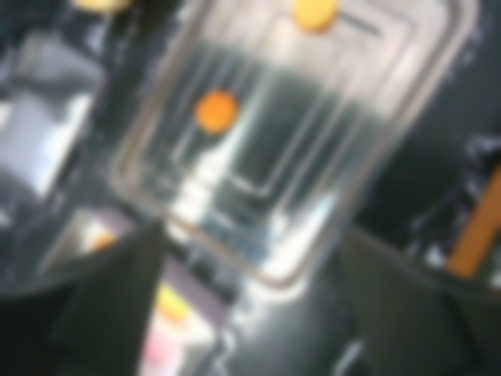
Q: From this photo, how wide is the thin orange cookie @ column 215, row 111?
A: Approx. 44mm
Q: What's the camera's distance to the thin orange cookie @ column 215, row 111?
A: Approx. 324mm
